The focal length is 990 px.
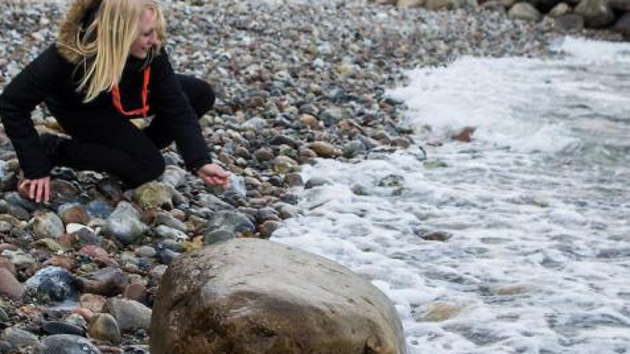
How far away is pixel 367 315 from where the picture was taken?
127 inches

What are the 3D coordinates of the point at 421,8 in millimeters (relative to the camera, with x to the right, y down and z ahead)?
(2405, -3785, 22264)

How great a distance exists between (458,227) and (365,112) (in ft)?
10.7

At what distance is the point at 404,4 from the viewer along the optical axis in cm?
2240

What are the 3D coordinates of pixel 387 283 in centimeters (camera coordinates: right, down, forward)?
(33, 49, 457)

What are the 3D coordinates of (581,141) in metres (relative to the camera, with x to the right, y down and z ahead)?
(2.22, -0.29, 8.27)

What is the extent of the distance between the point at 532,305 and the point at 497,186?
7.67ft

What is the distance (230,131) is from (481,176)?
1.80 meters

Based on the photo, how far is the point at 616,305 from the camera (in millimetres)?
4366

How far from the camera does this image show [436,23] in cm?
1888

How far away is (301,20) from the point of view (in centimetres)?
1483

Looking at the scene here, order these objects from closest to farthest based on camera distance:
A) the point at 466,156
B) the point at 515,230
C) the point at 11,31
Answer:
the point at 515,230 → the point at 466,156 → the point at 11,31

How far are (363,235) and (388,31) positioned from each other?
35.8 feet

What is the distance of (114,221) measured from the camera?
4741 millimetres

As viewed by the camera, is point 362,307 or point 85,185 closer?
point 362,307

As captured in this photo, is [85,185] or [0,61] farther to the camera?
[0,61]

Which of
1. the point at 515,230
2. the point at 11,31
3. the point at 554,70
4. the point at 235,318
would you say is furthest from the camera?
the point at 554,70

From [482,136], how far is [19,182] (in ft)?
14.7

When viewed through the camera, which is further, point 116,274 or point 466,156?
point 466,156

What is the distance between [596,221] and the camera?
19.2 ft

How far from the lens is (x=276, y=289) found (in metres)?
3.12

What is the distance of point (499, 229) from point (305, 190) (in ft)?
4.07

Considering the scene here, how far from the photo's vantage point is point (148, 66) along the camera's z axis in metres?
4.92
